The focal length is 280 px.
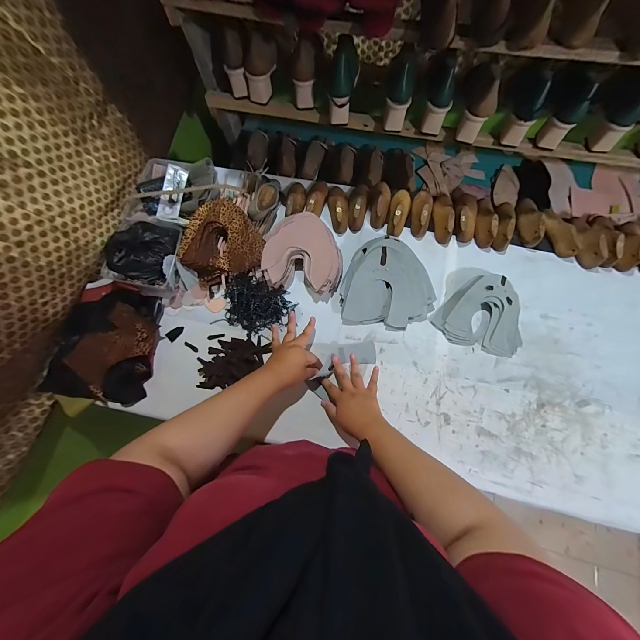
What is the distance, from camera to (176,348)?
0.663 metres

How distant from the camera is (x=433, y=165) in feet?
3.160

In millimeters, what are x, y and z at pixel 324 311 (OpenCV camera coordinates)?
(11, -21, 682)

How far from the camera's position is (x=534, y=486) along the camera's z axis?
0.557 metres

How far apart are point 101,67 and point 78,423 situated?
903 mm

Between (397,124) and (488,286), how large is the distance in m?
0.446

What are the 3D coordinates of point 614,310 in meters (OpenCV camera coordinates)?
(0.699, -0.023, 0.665)

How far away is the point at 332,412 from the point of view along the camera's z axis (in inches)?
22.82

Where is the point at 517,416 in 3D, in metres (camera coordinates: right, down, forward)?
(0.423, 0.206, 0.601)

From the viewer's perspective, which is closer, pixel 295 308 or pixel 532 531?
pixel 295 308

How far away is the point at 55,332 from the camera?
2.191 ft

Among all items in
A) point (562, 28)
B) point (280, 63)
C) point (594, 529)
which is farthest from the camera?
point (594, 529)

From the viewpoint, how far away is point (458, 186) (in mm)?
943

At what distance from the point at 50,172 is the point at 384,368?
80.9cm

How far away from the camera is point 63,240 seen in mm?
616

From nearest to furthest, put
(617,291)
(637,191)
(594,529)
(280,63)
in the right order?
(617,291)
(280,63)
(637,191)
(594,529)

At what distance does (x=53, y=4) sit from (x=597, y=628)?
112.8 centimetres

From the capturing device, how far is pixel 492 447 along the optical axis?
580 mm

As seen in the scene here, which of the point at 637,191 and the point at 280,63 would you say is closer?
the point at 280,63

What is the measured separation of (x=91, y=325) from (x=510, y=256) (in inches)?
40.92

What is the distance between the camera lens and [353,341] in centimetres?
66.1

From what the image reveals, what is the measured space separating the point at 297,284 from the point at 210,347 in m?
0.258

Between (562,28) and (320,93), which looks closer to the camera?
(562,28)
